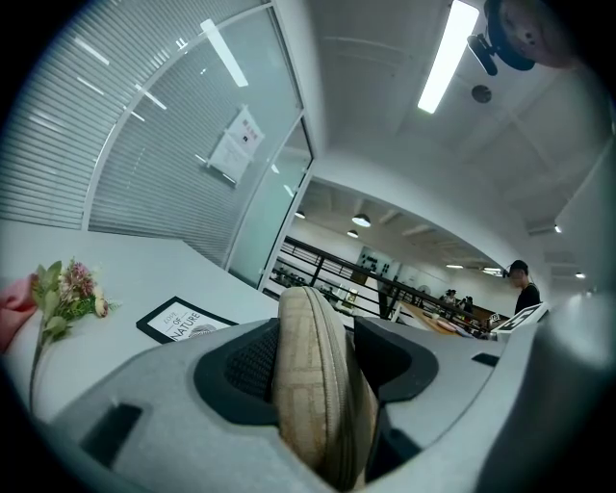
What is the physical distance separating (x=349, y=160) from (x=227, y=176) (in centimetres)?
210.0

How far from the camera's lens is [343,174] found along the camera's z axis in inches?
88.65

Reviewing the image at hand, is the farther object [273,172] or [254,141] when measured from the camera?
[273,172]

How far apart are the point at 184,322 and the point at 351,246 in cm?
419.5

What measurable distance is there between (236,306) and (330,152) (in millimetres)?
2728

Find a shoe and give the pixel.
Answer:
(312,379)

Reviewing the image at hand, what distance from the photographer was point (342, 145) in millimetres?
2283

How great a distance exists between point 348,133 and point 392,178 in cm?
119.1

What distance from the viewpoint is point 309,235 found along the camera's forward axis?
445.2 cm

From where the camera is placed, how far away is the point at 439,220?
1929 mm

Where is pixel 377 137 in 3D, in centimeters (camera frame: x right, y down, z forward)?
(122.3, -204.1, 217.1)

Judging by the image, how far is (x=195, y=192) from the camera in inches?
28.42

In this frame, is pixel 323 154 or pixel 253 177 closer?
pixel 253 177

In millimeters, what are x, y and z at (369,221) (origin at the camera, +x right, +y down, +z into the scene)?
(1499, -671, 3607)

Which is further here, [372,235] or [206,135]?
[372,235]

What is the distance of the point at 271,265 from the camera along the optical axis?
2.237m

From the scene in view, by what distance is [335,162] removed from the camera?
2.287 m

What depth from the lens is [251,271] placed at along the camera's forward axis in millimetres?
1894
